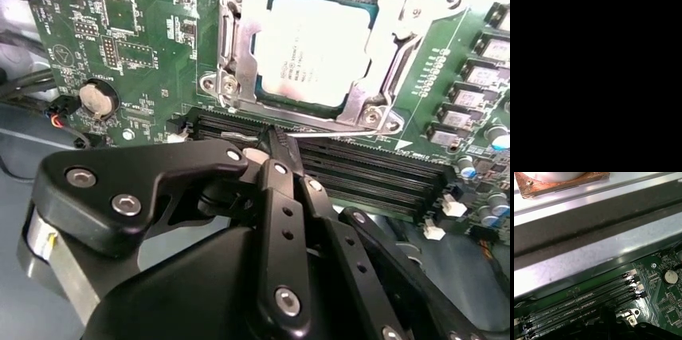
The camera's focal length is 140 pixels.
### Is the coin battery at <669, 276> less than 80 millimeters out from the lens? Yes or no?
No

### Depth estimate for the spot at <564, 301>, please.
About 176 millimeters.

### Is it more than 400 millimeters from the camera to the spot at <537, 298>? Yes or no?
No

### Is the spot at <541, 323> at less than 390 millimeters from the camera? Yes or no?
Yes

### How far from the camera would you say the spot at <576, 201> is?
Approximately 242 millimeters.

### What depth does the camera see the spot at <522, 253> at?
Somewhere near 37 millimeters.

